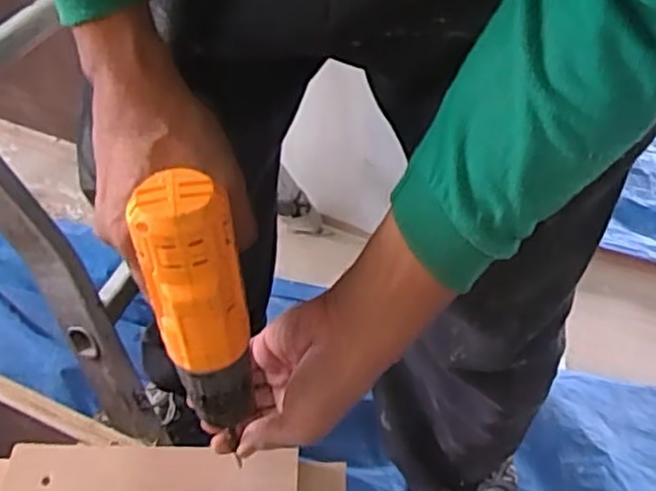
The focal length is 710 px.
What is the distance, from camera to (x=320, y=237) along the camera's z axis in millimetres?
1220

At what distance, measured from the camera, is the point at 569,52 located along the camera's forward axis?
12.84 inches

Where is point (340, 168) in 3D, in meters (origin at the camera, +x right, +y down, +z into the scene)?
(0.021, -0.124, 1.132)

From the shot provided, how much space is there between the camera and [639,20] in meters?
0.303

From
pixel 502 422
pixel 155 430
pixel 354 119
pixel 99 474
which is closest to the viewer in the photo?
pixel 99 474

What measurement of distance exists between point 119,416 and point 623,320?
80.8 cm

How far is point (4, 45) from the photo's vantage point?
710 millimetres

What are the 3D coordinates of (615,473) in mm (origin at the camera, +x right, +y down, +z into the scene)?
(374, 297, 900)

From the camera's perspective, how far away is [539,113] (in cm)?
33.8

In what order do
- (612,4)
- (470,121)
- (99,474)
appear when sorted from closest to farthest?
(612,4), (470,121), (99,474)

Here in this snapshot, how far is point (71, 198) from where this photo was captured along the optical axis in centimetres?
127.2

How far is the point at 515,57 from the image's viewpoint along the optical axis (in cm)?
34.4

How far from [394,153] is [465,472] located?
51.4 cm

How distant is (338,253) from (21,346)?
0.519m

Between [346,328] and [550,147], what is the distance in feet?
0.567

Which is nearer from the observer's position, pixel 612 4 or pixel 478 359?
pixel 612 4

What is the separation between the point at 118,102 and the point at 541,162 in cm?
23.4

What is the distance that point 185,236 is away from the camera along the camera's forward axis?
351mm

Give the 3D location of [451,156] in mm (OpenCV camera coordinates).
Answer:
(67, -48, 380)

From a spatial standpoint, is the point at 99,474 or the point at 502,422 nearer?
the point at 99,474

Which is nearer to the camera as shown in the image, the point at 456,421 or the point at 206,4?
the point at 206,4

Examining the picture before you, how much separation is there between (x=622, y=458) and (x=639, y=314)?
31.5 cm

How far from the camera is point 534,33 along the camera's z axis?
0.337 meters
